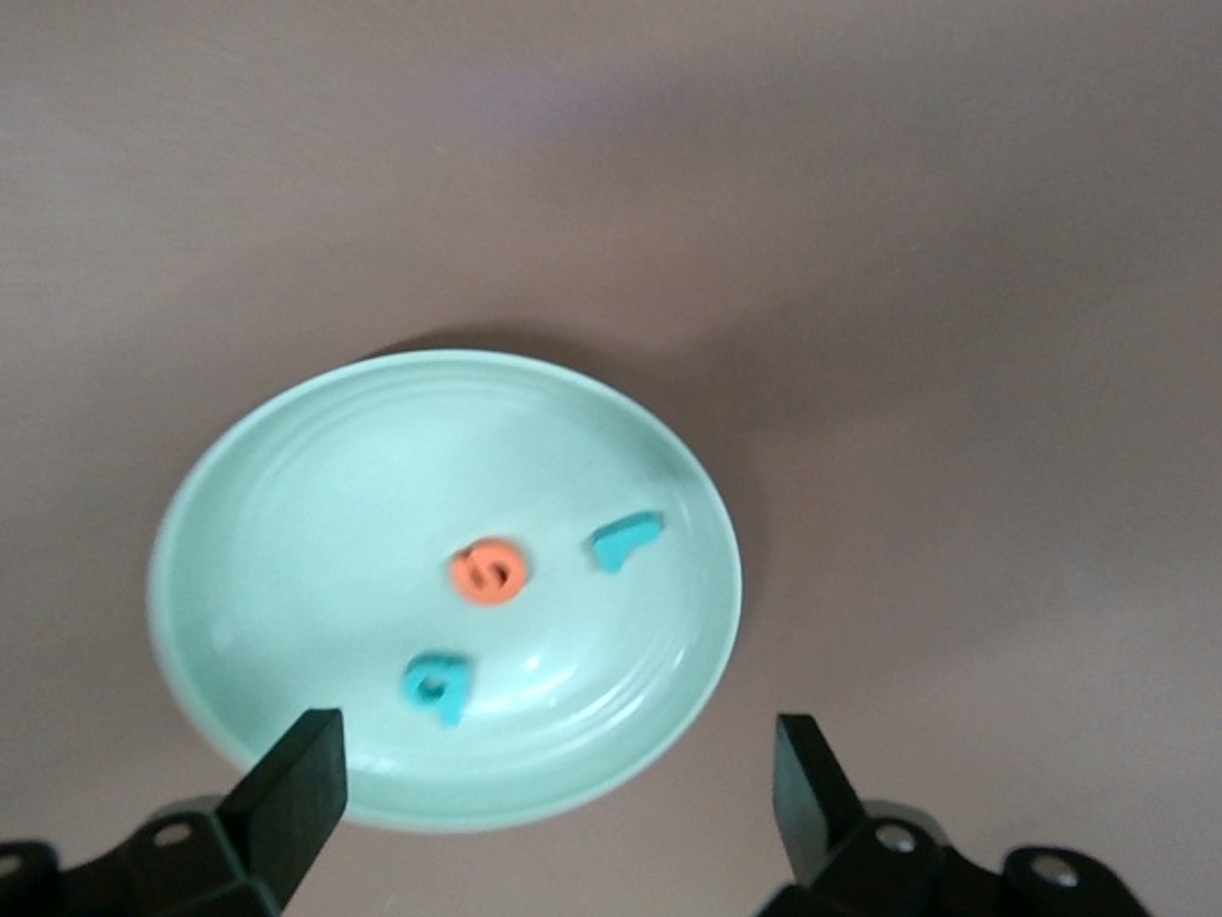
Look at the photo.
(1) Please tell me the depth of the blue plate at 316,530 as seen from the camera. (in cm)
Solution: About 25.5 centimeters
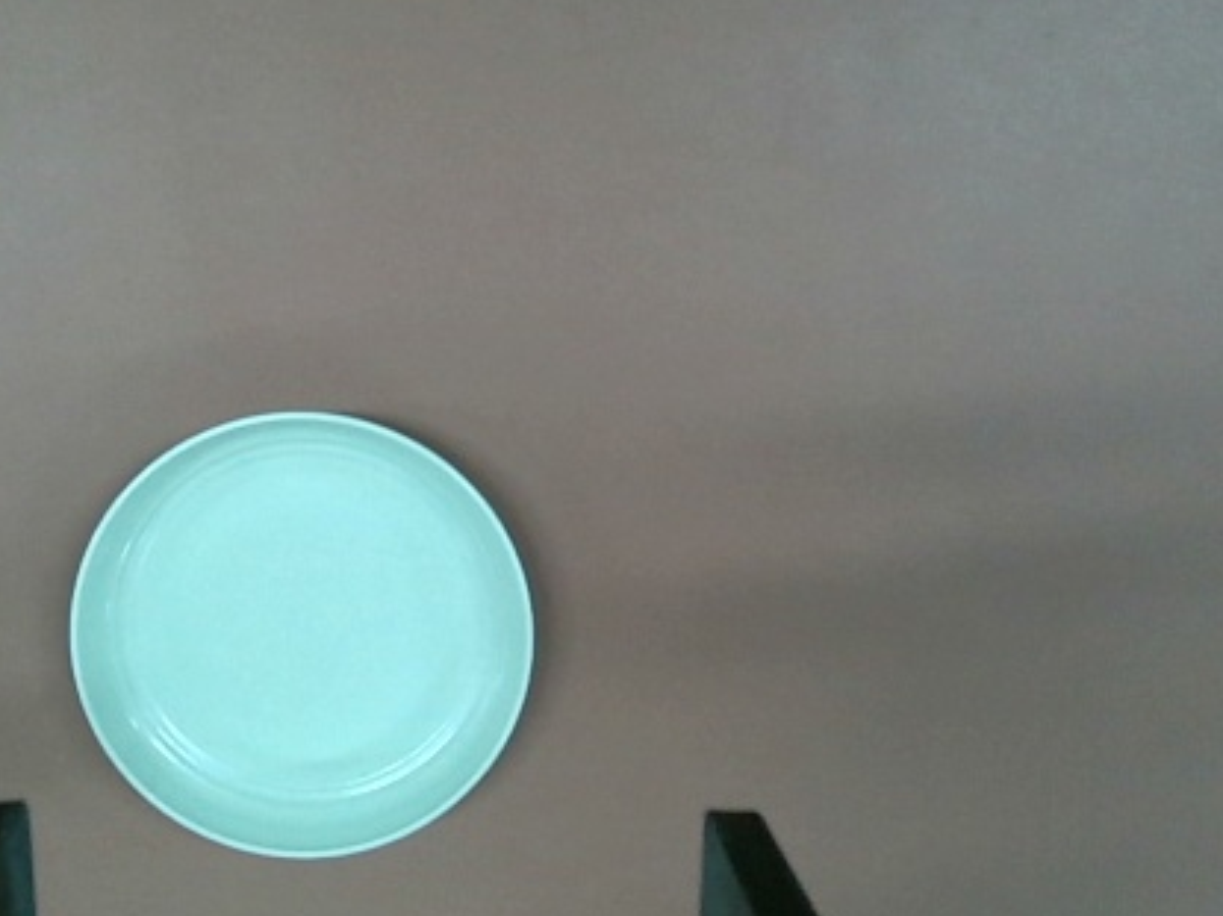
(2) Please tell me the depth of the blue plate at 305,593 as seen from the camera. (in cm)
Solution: About 50.6 centimeters
